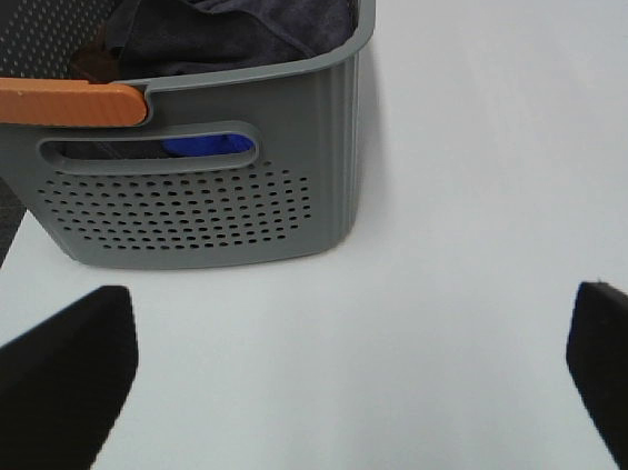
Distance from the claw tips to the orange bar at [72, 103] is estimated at twenty-two centimetres.
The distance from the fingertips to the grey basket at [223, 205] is twenty-five centimetres.
